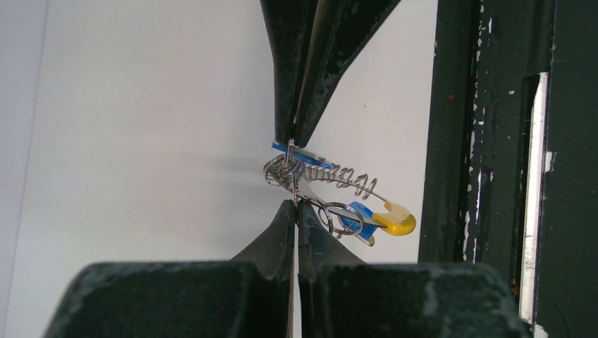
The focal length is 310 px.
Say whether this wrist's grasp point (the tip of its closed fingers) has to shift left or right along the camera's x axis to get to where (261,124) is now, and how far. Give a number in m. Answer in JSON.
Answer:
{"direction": "left", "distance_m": 0.048}

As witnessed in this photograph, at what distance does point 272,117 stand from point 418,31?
7.60 inches

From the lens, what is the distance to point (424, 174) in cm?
31.4

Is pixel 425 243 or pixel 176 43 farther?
pixel 176 43

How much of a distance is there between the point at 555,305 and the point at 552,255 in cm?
4.3

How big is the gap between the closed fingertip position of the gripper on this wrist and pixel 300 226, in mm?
40

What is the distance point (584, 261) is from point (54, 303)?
0.729m

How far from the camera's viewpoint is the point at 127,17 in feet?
1.647

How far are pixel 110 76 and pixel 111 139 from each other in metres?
0.109

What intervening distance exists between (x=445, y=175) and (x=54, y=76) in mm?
684

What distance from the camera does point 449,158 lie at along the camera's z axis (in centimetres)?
31.3

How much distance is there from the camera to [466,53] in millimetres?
313

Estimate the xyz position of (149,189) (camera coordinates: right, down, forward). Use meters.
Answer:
(-0.228, 0.026, 0.456)

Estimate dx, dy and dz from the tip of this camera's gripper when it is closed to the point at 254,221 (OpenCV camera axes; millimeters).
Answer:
(-58, 46, 236)

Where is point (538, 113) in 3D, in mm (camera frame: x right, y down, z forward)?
(220, -54, 279)

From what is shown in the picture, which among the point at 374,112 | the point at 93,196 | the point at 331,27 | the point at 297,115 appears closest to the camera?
the point at 331,27

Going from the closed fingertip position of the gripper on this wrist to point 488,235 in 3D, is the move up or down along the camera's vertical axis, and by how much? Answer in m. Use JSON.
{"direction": "down", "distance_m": 0.044}

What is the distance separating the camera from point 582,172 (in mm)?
262

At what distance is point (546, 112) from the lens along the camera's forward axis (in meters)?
0.276

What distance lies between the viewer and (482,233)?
0.950 feet

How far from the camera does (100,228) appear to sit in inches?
19.28

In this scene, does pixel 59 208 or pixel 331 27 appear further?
pixel 59 208

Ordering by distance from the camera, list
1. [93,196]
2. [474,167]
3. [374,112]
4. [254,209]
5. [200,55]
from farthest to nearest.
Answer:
[93,196], [200,55], [254,209], [374,112], [474,167]

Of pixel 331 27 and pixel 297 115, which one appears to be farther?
pixel 297 115

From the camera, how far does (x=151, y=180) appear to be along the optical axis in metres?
0.456

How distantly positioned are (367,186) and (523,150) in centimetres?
15.0

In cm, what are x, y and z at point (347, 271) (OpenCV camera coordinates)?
(0.5, 1.1, 3.3)
